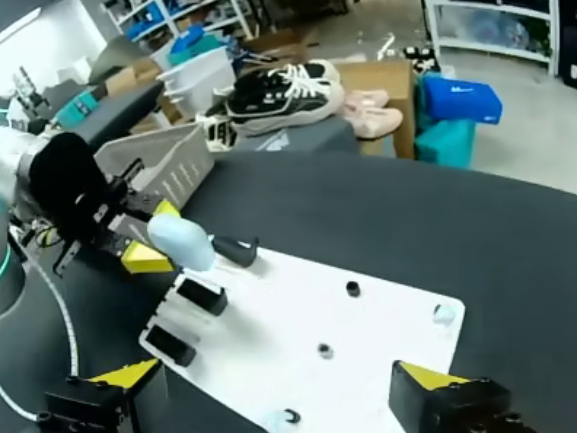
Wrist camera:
camera distance: the spot at pixel (331, 264) less than the spot at pixel (108, 276)?
Yes
How much distance separates the camera from the spot at pixel (241, 8)? Reply in plain English.
About 2889 mm.
Next, the distance between the spot at pixel (331, 264) and the spot at pixel (61, 359). Reply in plain English.
Roughly 403 mm.
depth of the spot at pixel (188, 147)
Reply in plain English.
About 450 mm.
Depth reading at the spot at pixel (61, 359)? Reply in plain English.
Its depth is about 320 mm.
What is the depth value of the spot at pixel (238, 391)? Reply in plain English.
I'd estimate 228 mm.
How far into the scene is the spot at pixel (427, 285), counting from the camera? Reply in plain English.
Somewhere near 252 mm.
How far apart, point to point, are the spot at pixel (241, 8) and the spot at pixel (108, 276)? Reply in plain English.
They're about 3517 mm apart.
